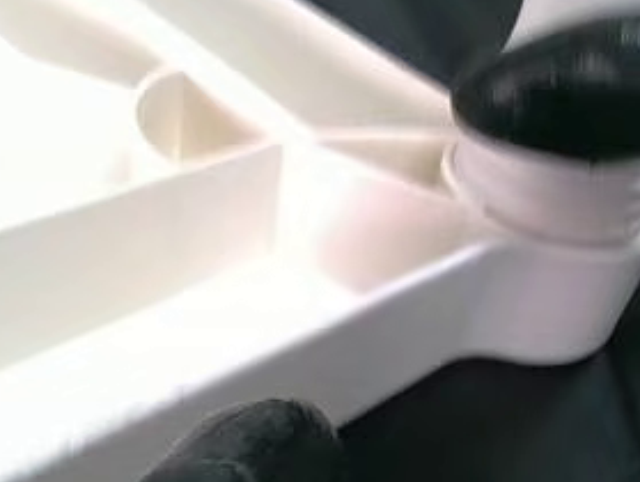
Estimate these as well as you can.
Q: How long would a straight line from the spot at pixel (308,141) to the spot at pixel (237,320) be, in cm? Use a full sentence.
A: Taking depth into account, the spot at pixel (308,141) and the spot at pixel (237,320) are 4.6 cm apart.
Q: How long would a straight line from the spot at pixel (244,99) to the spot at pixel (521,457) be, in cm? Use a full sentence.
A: Taking depth into account, the spot at pixel (244,99) and the spot at pixel (521,457) are 11.2 cm apart.
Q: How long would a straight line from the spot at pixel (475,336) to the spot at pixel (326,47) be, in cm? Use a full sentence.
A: Taking depth into account, the spot at pixel (475,336) and the spot at pixel (326,47) are 8.8 cm apart.
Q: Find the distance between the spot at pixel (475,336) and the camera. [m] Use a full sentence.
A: The camera sees the spot at pixel (475,336) at a depth of 0.235 m.
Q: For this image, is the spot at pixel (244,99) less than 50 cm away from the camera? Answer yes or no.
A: Yes
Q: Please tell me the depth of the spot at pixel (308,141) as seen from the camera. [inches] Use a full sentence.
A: In this image, the depth of the spot at pixel (308,141) is roughly 9.0 in.
